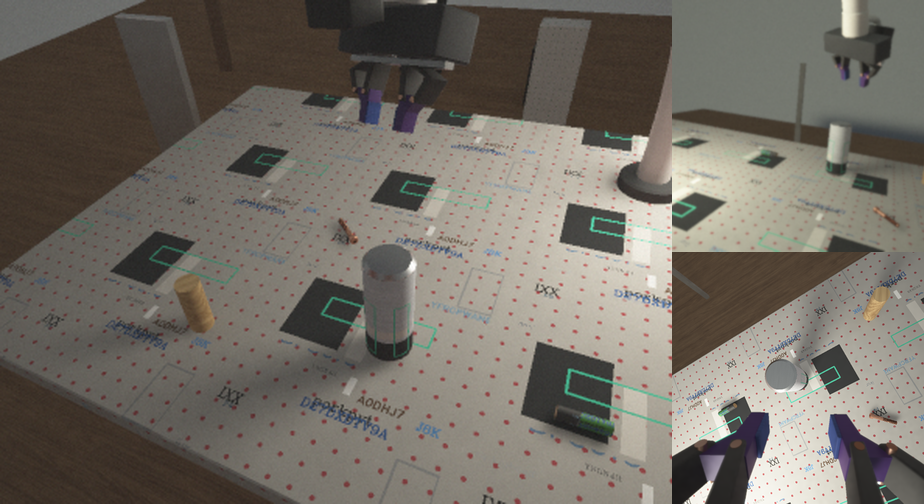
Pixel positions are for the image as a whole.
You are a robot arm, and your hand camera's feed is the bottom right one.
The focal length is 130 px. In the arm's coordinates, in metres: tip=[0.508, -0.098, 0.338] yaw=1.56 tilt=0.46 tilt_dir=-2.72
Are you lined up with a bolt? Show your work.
Bolt: at (882, 418)
Going straight down, the gripper lands at: (820, 397)
Offset right in the image ≈ 0.136 m
Offset up in the image ≈ -0.040 m
Image right, in the arm's axes = (cos(yaw), sin(yaw)) = (cos(1.56), sin(1.56)) = (0.011, 1.000)
Image up, in the arm's axes = (-sin(yaw), cos(yaw)) = (-1.000, 0.011)
Move = offset right · image right + offset up · image up = 0.136 · (0.011, 1.000) + (-0.040) · (-1.000, 0.011) = (0.041, 0.136) m
New position = tip + move = (0.508, -0.098) + (0.041, 0.136) = (0.549, 0.038) m
Distance to move = √(0.041² + 0.136²) = 0.142 m
Lined up (within 0.02 m)? 0.142 ≥ 0.02, so no
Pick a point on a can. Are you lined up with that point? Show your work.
Can: at (785, 376)
Going straight down, the gripper lands at: (820, 397)
Offset right in the image ≈ -0.045 m
Offset up in the image ≈ 0.039 m
Image right, in the arm's axes = (cos(yaw), sin(yaw)) = (cos(1.56), sin(1.56)) = (0.011, 1.000)
Image up, in the arm's axes = (-sin(yaw), cos(yaw)) = (-1.000, 0.011)
Move = offset right · image right + offset up · image up = -0.045 · (0.011, 1.000) + 0.039 · (-1.000, 0.011) = (-0.039, -0.045) m
New position = tip + move = (0.508, -0.098) + (-0.039, -0.045) = (0.469, -0.143) m
Distance to move = √((-0.039)² + (-0.045)²) = 0.060 m
Lined up (within 0.02 m)? 0.060 ≥ 0.02, so no
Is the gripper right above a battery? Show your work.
Battery: at (727, 409)
Going straight down, the gripper lands at: (820, 397)
Offset right in the image ≈ -0.239 m
Offset up in the image ≈ -0.043 m
Image right, in the arm's axes = (cos(yaw), sin(yaw)) = (cos(1.56), sin(1.56)) = (0.011, 1.000)
Image up, in the arm's axes = (-sin(yaw), cos(yaw)) = (-1.000, 0.011)
Move = offset right · image right + offset up · image up = -0.239 · (0.011, 1.000) + (-0.043) · (-1.000, 0.011) = (0.040, -0.239) m
New position = tip + move = (0.508, -0.098) + (0.040, -0.239) = (0.548, -0.337) m
Distance to move = √(0.040² + (-0.239)²) = 0.242 m
Lined up (within 0.02 m)? 0.242 ≥ 0.02, so no
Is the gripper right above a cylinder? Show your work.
Cylinder: at (876, 303)
Going straight down, the gripper lands at: (820, 397)
Offset right in the image ≈ 0.107 m
Offset up in the image ≈ 0.188 m
Image right, in the arm's axes = (cos(yaw), sin(yaw)) = (cos(1.56), sin(1.56)) = (0.011, 1.000)
Image up, in the arm's axes = (-sin(yaw), cos(yaw)) = (-1.000, 0.011)
Move = offset right · image right + offset up · image up = 0.107 · (0.011, 1.000) + 0.188 · (-1.000, 0.011) = (-0.187, 0.109) m
New position = tip + move = (0.508, -0.098) + (-0.187, 0.109) = (0.321, 0.011) m
Distance to move = √((-0.187)² + 0.109²) = 0.216 m
Lined up (within 0.02 m)? 0.216 ≥ 0.02, so no
